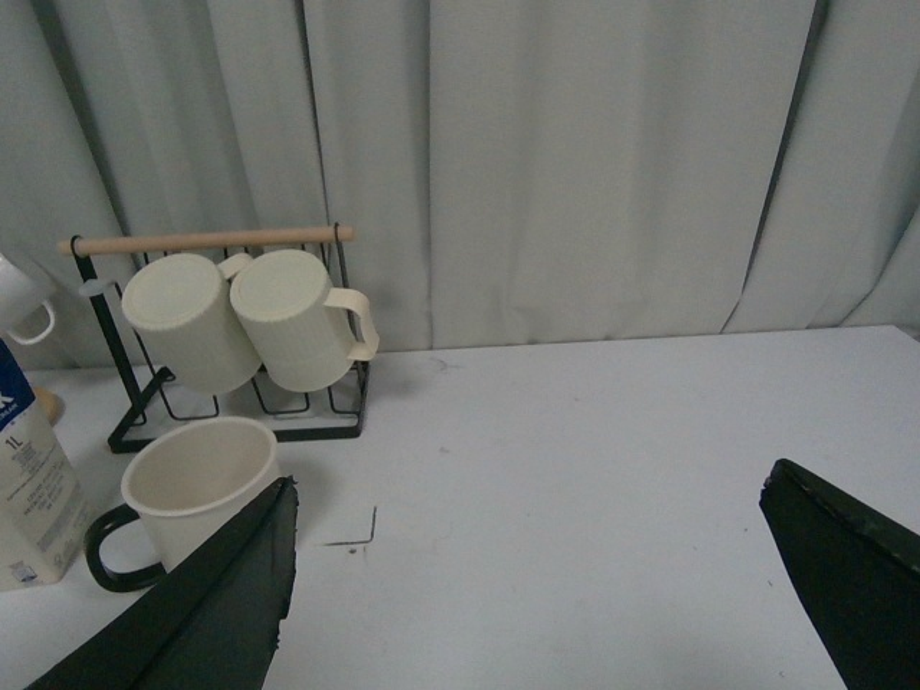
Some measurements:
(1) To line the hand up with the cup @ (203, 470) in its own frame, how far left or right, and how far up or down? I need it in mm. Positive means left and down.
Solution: [+194, +210]
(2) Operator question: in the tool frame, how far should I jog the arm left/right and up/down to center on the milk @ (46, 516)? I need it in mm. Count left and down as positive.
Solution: [+290, +220]
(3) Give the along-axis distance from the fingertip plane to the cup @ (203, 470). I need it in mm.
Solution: 236
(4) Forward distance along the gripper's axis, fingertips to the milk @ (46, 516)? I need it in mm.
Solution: 201
